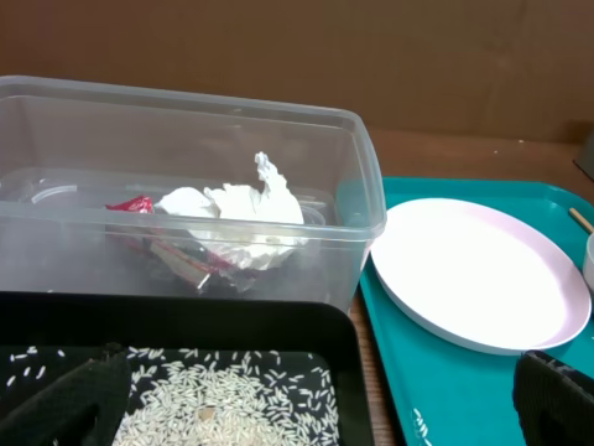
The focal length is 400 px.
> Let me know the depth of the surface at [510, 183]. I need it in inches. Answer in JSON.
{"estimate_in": 18.3}
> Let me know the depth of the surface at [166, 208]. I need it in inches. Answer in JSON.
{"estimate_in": 13.0}
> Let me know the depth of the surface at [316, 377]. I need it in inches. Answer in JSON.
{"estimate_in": 10.3}
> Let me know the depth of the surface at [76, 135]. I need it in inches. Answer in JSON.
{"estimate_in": 14.9}
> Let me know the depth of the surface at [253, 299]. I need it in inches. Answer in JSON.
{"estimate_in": 10.4}
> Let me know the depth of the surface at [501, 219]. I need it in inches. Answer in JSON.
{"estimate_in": 15.6}
